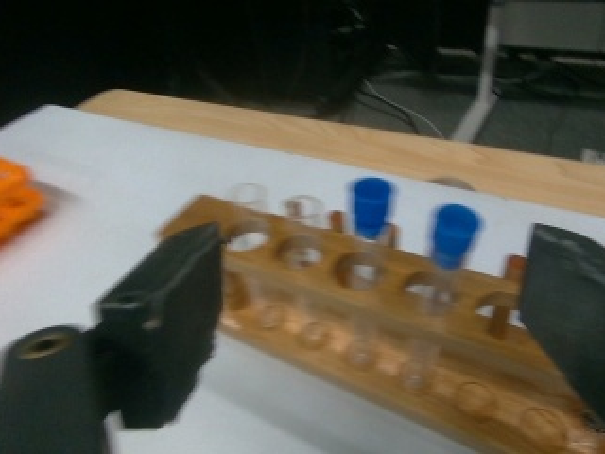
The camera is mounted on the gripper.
**Question:** Report the depth value at the spot at (466, 271). (in cm)
**Answer:** 16

**Question:** Could you tell me how far apart the spot at (537, 129) and the spot at (305, 339) really are in cm?
**Answer:** 153

**Question:** Between the spot at (50, 50) and the spot at (182, 74), what's the distance in cm?
**Answer:** 48

**Question:** quick q: the spot at (384, 174) farther from cam than the spot at (537, 129)? True or false?
**Answer:** False

**Question:** Q: distance between the spot at (396, 23) and the spot at (466, 271) in cm?
**Answer:** 194

**Question:** For the spot at (182, 74) and the spot at (305, 339), which is farther from the camera?
**Answer:** spot at (182, 74)

